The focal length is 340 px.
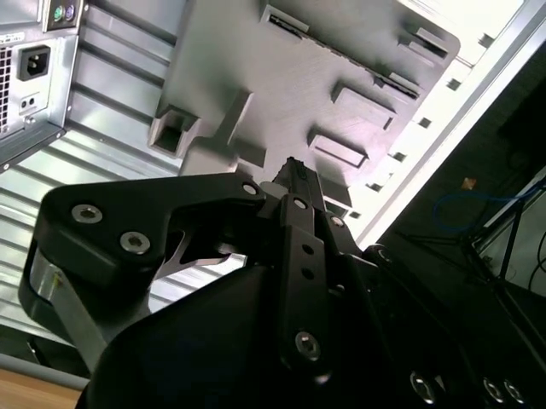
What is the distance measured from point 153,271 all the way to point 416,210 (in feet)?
4.42

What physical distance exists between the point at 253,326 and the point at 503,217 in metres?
1.34

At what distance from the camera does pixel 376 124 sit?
30.6cm

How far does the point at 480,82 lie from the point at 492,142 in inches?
40.08

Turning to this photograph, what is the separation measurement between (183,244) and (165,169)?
0.27 meters

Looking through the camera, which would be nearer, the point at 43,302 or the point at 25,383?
the point at 43,302

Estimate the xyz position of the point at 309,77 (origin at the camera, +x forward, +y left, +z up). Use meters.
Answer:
(0.294, -0.033, 0.108)

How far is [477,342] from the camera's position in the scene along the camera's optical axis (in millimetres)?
96

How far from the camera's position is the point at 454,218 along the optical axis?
1.30 meters

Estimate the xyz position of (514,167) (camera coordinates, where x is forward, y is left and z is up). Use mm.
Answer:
(1181, -855, 121)

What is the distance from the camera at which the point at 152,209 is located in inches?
3.45

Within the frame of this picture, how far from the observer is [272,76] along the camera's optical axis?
295 millimetres

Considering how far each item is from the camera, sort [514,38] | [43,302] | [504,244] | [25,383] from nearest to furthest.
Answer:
1. [43,302]
2. [514,38]
3. [25,383]
4. [504,244]

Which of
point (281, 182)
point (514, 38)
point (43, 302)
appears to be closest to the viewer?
point (43, 302)

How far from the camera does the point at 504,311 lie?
106.7 centimetres

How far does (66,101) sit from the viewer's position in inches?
12.30

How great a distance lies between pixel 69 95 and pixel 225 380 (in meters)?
0.34

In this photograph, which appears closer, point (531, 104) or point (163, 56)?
point (163, 56)

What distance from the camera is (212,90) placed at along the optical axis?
0.999 ft

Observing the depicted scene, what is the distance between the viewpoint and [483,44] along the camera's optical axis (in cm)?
28.1

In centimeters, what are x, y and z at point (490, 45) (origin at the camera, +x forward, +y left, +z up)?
(28.1, -18.3, 13.1)

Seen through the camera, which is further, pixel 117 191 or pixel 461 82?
pixel 461 82

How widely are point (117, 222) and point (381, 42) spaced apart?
0.895 ft
